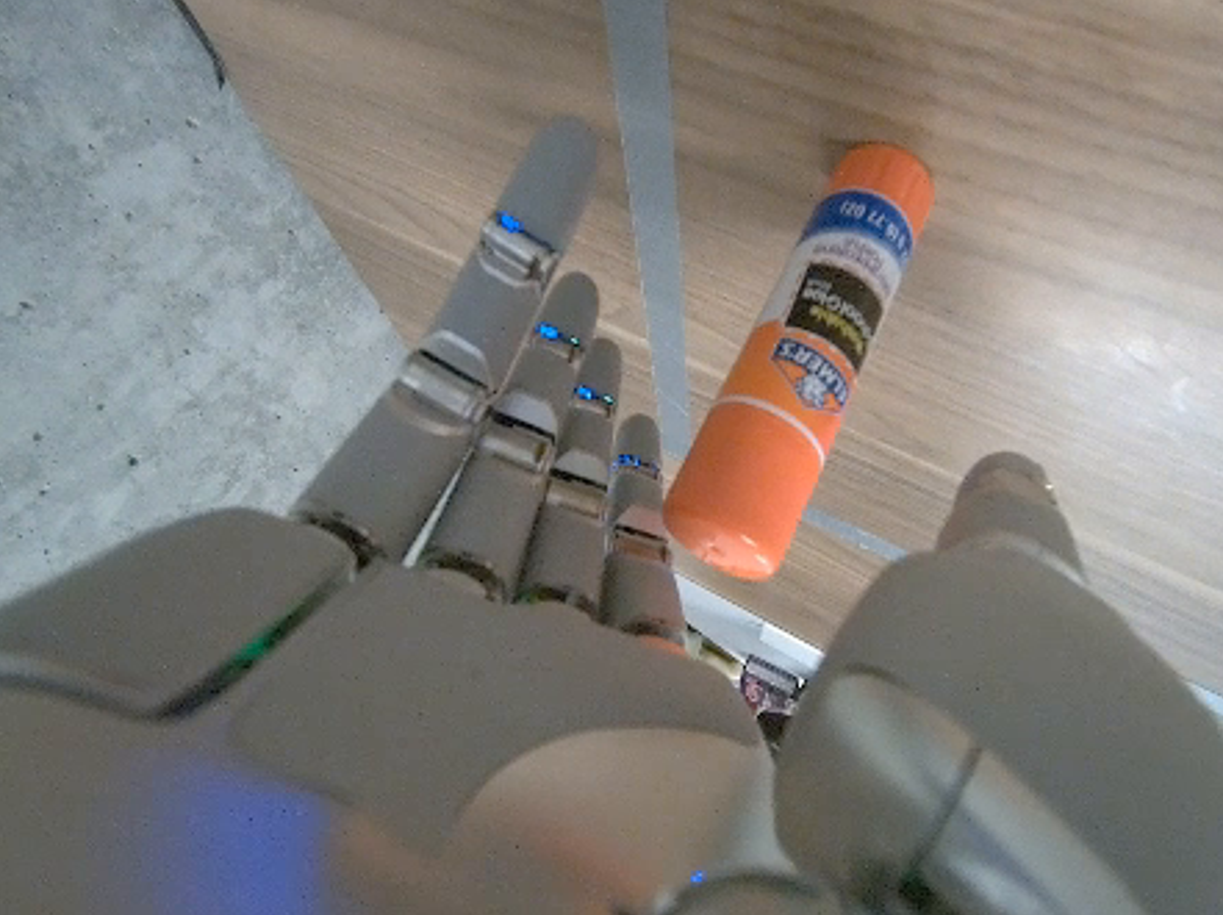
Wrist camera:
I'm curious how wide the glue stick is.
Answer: around 2.4 cm
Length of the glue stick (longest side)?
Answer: around 10.3 cm
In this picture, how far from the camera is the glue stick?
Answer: around 12.7 cm
